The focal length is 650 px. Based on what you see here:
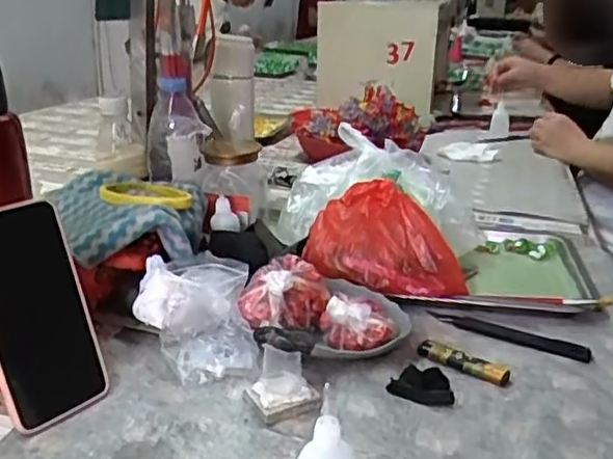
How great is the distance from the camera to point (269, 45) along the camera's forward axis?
255.3 centimetres

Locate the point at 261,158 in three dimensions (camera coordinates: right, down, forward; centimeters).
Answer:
(-8.2, -12.9, 118.8)

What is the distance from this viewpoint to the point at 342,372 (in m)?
0.558

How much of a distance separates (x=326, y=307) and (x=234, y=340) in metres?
0.086

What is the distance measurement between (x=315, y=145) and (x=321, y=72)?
24.19 inches

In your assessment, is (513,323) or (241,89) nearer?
(513,323)

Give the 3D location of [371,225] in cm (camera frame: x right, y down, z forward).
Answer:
(6.5, -0.4, 65.1)

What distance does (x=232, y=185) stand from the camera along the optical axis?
73.5cm

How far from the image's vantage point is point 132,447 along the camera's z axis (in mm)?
465

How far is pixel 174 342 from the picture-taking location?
22.00 inches

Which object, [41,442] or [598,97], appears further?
[598,97]

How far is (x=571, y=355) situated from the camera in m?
0.581

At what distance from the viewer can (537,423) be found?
0.492 meters

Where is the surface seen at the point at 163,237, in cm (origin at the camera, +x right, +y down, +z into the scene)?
(-13.7, 0.7, 62.7)

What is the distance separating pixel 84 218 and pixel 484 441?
16.27 inches

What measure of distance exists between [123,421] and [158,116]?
16.74 inches

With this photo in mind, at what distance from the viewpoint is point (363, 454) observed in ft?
1.521

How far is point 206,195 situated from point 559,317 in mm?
396

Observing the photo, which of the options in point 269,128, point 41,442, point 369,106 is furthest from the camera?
point 269,128

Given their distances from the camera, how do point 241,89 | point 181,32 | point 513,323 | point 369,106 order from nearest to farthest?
point 513,323 < point 181,32 < point 241,89 < point 369,106

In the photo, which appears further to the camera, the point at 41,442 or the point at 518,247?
the point at 518,247

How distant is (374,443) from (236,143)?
454mm

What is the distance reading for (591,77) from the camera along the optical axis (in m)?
1.477
